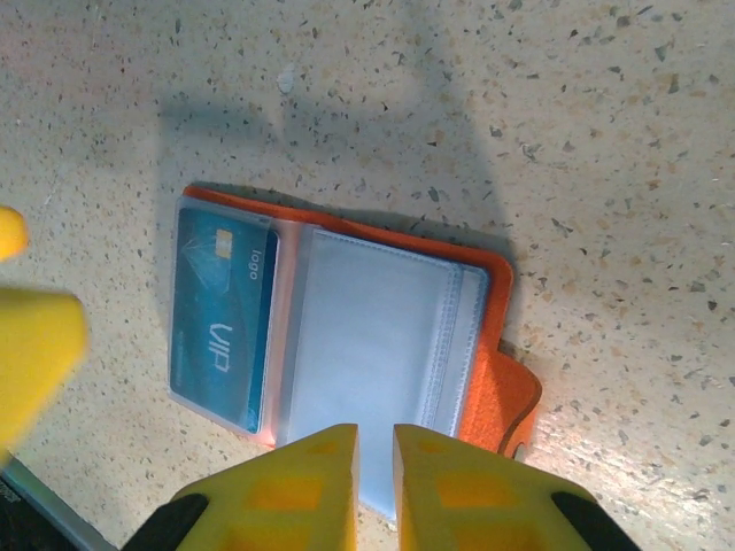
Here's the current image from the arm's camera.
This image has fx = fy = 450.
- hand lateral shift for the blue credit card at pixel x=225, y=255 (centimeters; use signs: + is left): +5.9
